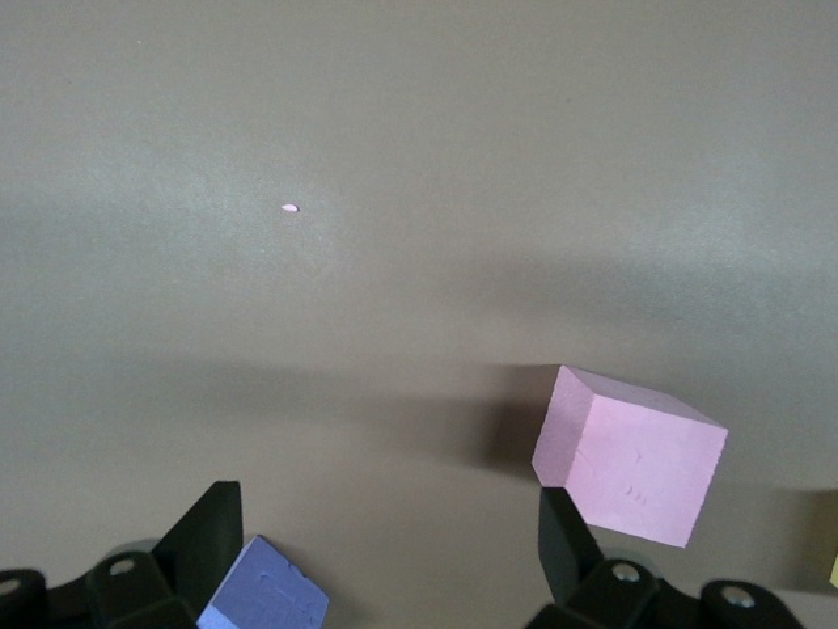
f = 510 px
A vertical line starts at the photo's centre and slides sideways. To reach a side edge without ever crossing the pink block at (630, 451), which way should it slide, left or right? left
If the gripper moved sideways into the pink block at (630, 451), which side of the gripper, left or right, would trail behind the contact, as the camera sees it? left
Rotate this image 180 degrees: would the pink block at (630, 451) then appear lower than the cube at (263, 592)? yes
